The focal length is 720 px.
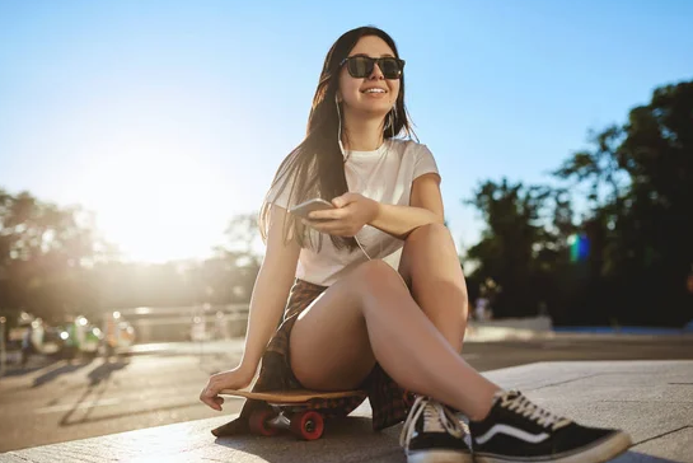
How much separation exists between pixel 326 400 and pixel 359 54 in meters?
1.29

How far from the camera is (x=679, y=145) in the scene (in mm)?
29301

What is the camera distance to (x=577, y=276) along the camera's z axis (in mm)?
36347

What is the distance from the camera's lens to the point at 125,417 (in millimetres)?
6961

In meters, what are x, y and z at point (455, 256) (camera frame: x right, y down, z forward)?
(0.34, 0.08, 2.24)

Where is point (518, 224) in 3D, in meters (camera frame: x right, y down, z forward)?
(9.67, -0.39, 40.39)

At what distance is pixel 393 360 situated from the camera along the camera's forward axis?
1957 mm

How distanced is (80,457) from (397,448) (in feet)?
3.55

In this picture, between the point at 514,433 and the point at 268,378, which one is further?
the point at 268,378

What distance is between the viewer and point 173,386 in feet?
33.3

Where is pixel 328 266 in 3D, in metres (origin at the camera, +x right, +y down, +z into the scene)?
(-0.06, 0.13, 2.59)

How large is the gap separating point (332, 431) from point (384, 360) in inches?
28.4

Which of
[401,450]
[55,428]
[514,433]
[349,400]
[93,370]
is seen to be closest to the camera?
[514,433]

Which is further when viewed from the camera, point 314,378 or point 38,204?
point 38,204

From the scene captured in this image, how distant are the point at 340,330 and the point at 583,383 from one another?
240 centimetres

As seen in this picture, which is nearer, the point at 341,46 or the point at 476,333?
the point at 341,46

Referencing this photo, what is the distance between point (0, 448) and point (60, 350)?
12.9m

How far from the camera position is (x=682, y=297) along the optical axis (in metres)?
30.6

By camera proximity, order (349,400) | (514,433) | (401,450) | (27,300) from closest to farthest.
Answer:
1. (514,433)
2. (401,450)
3. (349,400)
4. (27,300)

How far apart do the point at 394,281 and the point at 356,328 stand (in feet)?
0.84

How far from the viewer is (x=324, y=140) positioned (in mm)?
2689

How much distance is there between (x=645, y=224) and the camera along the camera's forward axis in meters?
29.4

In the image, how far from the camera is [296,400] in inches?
90.3
